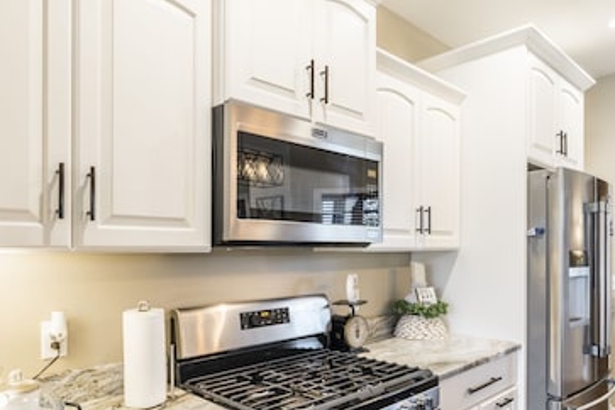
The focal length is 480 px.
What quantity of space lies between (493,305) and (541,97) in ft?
3.85

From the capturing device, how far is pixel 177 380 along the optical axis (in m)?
1.58

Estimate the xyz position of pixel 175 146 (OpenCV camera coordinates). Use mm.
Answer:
(-392, -167, 1463)

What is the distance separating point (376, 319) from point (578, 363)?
1056 millimetres

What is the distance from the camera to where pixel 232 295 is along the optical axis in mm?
1927

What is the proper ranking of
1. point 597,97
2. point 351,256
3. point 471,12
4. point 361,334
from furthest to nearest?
point 597,97, point 471,12, point 351,256, point 361,334

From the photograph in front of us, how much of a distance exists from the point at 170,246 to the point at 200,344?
0.44m

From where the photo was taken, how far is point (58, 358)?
1.43 metres

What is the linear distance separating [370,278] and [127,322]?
4.97 feet

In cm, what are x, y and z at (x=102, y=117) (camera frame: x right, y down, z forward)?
(-54, -22, 131)

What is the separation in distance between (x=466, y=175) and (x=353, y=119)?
106cm

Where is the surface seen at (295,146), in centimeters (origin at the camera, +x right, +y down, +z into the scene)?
(-4, -20, 173)

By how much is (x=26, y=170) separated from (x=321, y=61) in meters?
1.12

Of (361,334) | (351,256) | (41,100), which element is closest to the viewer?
(41,100)

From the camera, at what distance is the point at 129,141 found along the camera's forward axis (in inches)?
53.6

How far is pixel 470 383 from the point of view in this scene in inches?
79.4

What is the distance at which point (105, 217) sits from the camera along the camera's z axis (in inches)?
50.9

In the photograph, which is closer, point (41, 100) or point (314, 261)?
point (41, 100)

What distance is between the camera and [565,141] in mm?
2955

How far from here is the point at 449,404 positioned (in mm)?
1881

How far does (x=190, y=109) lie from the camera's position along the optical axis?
1.51m

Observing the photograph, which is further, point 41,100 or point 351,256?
point 351,256
